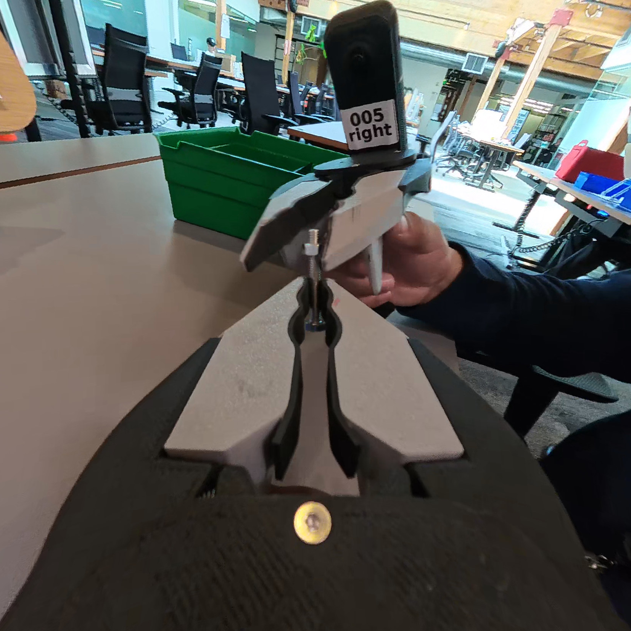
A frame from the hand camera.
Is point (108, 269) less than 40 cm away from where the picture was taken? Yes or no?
Yes.
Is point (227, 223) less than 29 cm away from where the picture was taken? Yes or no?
No.
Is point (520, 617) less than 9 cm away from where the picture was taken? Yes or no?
Yes.
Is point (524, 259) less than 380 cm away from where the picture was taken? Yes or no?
Yes.
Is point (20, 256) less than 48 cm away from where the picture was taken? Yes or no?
Yes.
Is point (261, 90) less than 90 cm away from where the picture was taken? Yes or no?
No.
